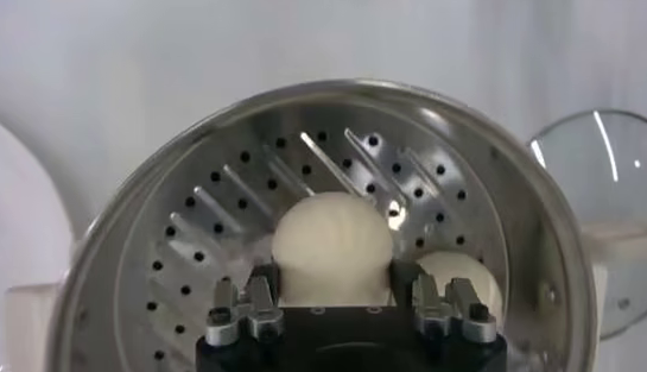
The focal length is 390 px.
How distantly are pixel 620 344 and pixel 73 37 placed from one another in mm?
721

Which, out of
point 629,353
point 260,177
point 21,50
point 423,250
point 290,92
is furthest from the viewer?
point 629,353

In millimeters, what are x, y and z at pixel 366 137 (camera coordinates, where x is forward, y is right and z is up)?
(266, 29, 33)

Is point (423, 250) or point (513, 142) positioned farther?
point (423, 250)

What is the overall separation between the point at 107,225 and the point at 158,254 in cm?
8.4

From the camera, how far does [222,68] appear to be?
0.389 m

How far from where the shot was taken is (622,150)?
48.1cm

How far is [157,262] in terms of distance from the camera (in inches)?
10.16

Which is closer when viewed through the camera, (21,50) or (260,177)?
(260,177)

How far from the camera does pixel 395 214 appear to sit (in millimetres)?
279

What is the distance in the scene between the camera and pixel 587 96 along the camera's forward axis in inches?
18.44

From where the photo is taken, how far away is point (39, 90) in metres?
0.360

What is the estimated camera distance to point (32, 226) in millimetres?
361

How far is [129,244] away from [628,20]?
1.928ft

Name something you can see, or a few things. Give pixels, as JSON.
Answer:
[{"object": "held bun", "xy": [332, 250]}]

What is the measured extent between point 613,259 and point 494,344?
0.366 metres

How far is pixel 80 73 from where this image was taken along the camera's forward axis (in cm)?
36.4

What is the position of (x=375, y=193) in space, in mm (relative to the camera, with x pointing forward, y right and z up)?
(274, 36, -5)
